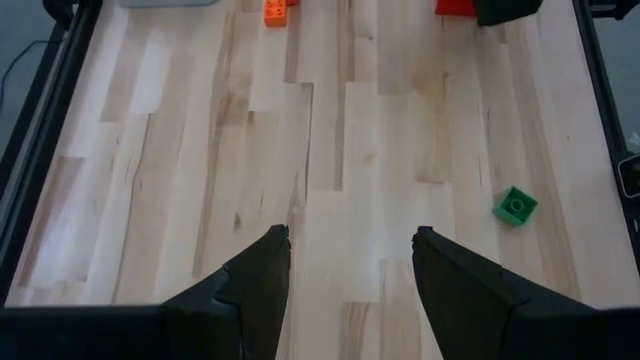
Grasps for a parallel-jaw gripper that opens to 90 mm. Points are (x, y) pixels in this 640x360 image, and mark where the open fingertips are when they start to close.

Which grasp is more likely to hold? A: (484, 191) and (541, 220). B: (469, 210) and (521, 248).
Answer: A

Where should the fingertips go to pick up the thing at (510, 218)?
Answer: [[489, 194], [531, 223]]

